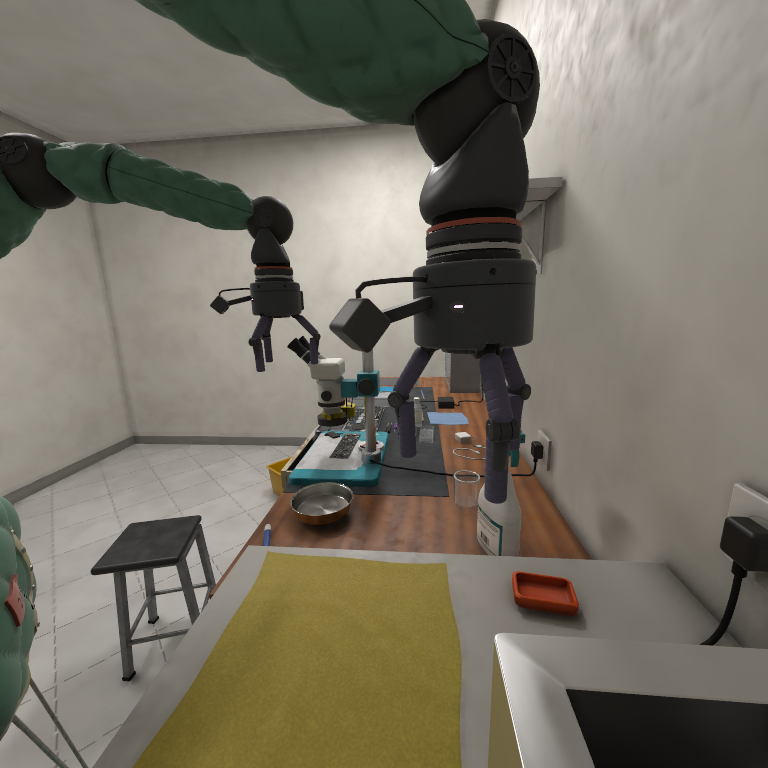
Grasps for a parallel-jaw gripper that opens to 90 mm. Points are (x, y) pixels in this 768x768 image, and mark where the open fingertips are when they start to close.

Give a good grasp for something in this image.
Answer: [[541, 571], [546, 626]]

